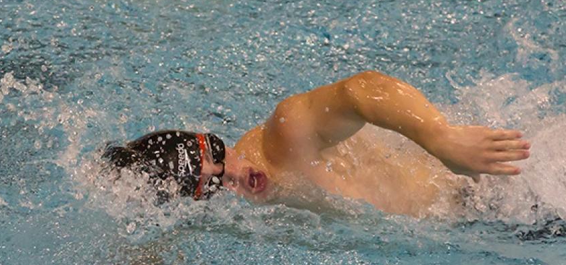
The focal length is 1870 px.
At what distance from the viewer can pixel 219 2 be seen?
810cm

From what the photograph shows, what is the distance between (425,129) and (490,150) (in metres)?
0.26

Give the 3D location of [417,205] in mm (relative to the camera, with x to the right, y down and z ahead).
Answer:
(367, 198, 5078)

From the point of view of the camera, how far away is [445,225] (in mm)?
5060

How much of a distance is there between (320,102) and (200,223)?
654 millimetres

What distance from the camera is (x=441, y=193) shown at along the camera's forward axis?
16.8 ft

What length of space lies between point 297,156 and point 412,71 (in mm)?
2092

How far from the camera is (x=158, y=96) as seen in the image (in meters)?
6.64

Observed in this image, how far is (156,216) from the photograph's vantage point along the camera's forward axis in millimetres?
5035

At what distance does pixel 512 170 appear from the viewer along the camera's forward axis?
3904 millimetres

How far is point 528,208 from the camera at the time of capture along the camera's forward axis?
4915 millimetres

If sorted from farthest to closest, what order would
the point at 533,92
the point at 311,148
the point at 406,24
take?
the point at 406,24 > the point at 533,92 > the point at 311,148

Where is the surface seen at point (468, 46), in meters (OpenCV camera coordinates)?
(0.72, -0.34, 7.29)

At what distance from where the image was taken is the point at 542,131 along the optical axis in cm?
522

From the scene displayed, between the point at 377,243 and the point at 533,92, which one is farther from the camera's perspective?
the point at 533,92

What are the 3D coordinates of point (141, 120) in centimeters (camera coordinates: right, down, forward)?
(-48, -4, 632)

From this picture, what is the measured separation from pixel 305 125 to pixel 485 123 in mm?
1201

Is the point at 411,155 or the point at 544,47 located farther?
the point at 544,47

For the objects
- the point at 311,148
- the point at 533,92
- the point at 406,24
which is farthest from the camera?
the point at 406,24

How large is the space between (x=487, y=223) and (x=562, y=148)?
0.29 metres

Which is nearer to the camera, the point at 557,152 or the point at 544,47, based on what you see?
the point at 557,152

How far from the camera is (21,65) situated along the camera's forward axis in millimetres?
7050

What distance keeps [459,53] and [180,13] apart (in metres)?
1.33
